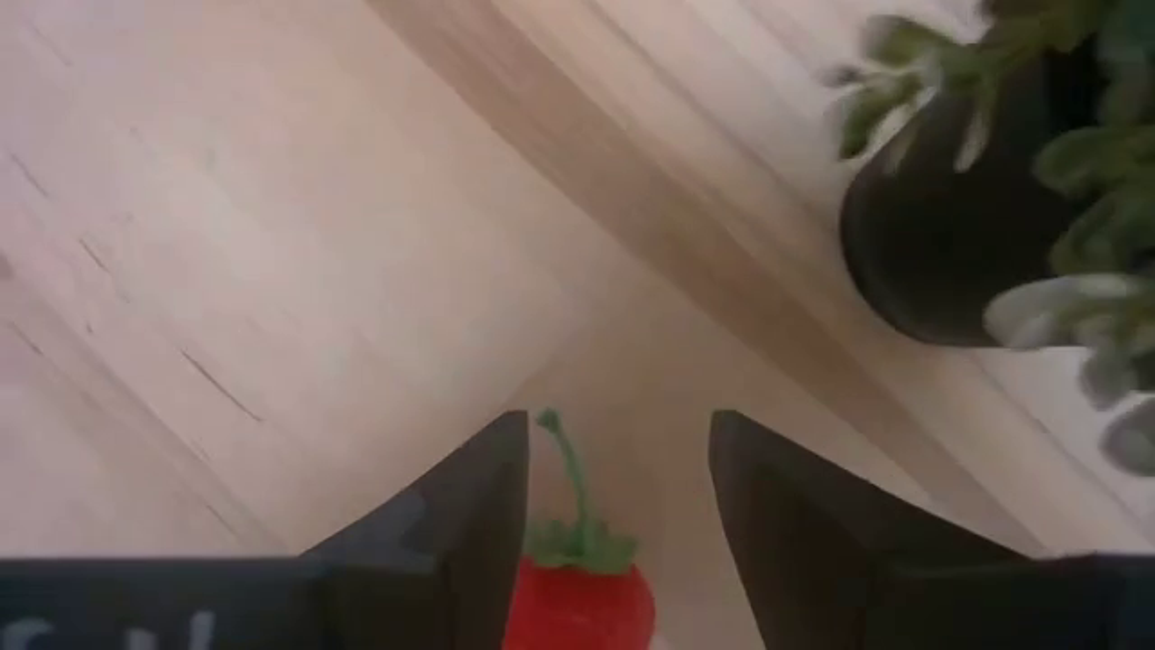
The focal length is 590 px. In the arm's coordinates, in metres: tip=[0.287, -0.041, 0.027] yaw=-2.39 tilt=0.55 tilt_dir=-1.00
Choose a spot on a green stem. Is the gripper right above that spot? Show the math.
Green stem: at (582, 542)
Going straight down, the gripper lands at: (591, 428)
Gap right in the picture ≈ -0.003 m
Gap up in the picture ≈ -0.029 m
Picture right, in the arm's axes = (cos(yaw), sin(yaw)) = (cos(-2.39), sin(-2.39)) = (-0.731, -0.683)
Picture up, in the arm's axes = (-sin(yaw), cos(yaw)) = (0.683, -0.731)
Move = gap right × picture right + gap up × picture up = -0.003 × (-0.731, -0.683) + (-0.029) × (0.683, -0.731) = (-0.018, 0.023) m
Target = tip + move = (0.287, -0.041) + (-0.018, 0.023) = (0.269, -0.018) m
Distance to move = √((-0.018)² + 0.023²) = 0.029 m
Lined up (within 0.02 m)? 0.029 ≥ 0.02, so no
